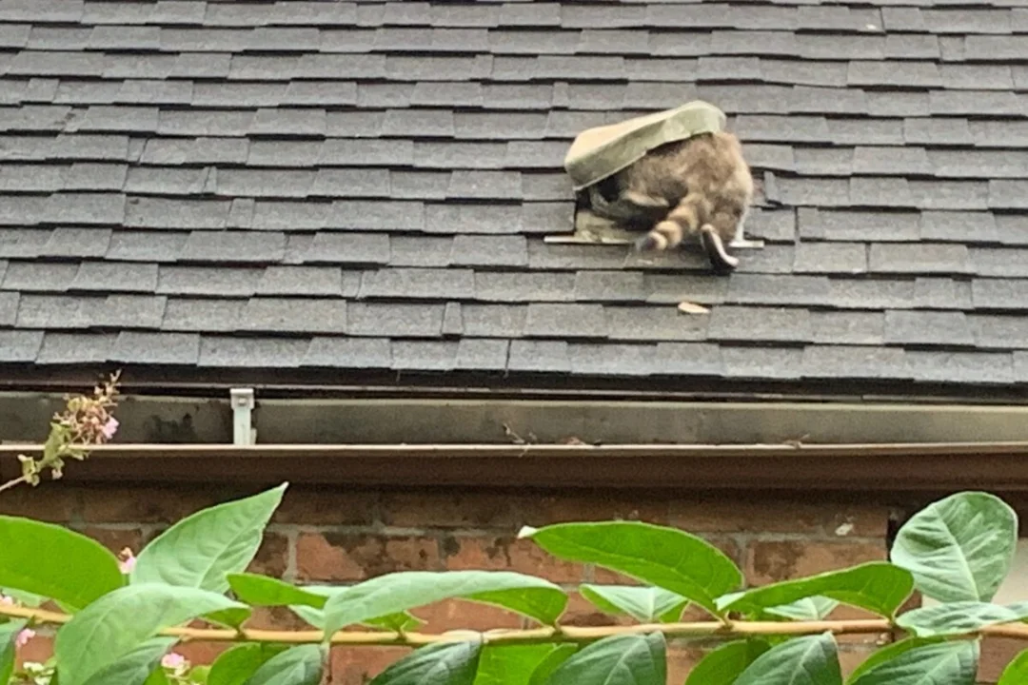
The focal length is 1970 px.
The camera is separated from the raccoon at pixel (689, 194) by 4.11m.
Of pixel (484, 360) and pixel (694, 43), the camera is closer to pixel (484, 360).
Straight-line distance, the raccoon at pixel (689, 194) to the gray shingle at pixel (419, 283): 0.59m.
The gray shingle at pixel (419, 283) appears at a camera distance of 4.08m.
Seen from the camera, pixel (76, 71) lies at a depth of 4.65m.
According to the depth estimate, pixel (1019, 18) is 4.72m from the camera.
